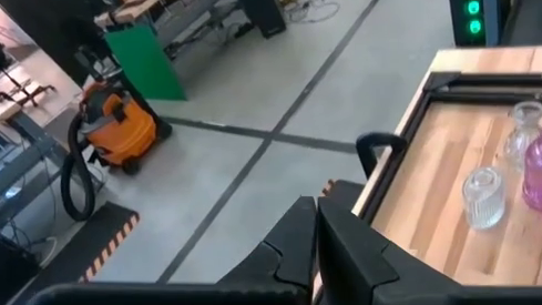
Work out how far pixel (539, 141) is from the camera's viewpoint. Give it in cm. Looks like 44.1 centimetres.
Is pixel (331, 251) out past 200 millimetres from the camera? no
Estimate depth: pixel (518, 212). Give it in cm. I'd estimate 49.4 centimetres.
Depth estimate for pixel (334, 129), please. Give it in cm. Its depth is about 222.0 centimetres.
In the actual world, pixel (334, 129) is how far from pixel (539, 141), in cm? Somewhere around 178.4 centimetres.
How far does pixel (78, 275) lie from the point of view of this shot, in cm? Looks like 224.4 centimetres.
